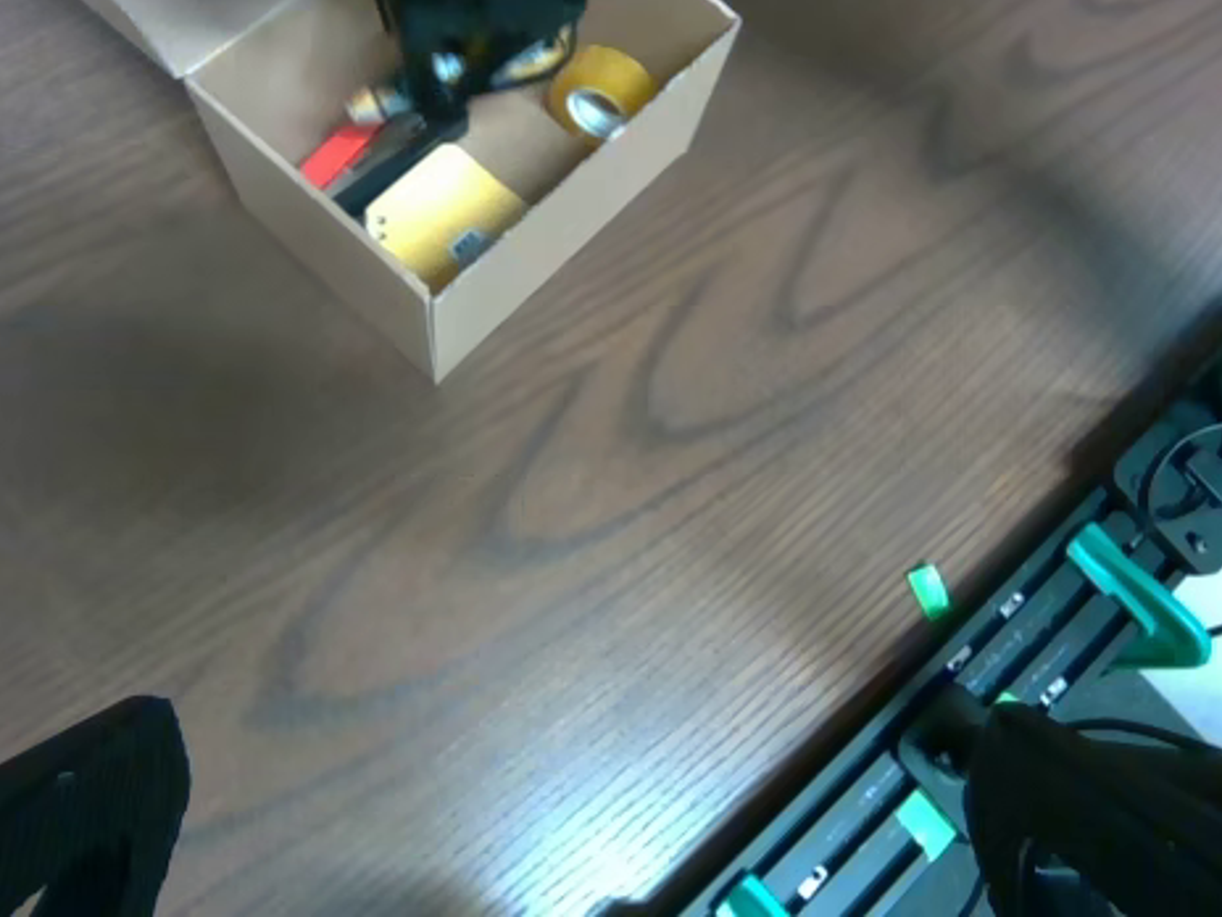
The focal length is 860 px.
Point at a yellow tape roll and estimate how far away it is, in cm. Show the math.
Location: (601, 90)
Opposite edges: (563, 126), (630, 59)
Span in the image = √((630 - 563)² + (126 - 59)²) = 95 px
Physical span ≈ 4.9 cm
Distance from the camera = focal length · physical span / span in the image = 860 · 4.9 / 95 = 44.4 cm
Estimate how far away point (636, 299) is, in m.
0.437
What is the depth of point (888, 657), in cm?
40.4
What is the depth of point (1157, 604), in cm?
39.5
